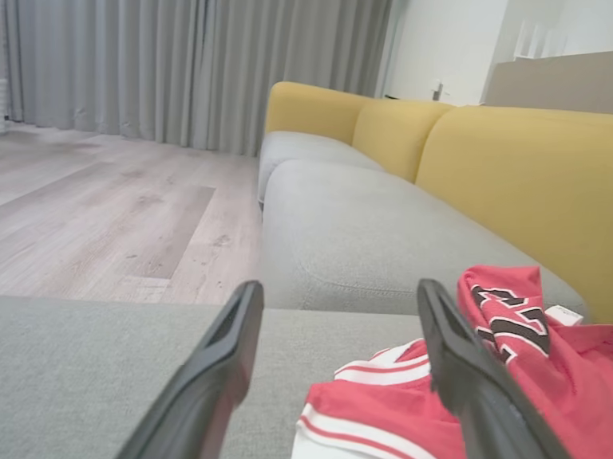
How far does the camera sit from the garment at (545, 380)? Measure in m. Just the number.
0.24

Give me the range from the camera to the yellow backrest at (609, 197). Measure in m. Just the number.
0.70

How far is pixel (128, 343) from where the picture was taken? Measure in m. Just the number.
0.31

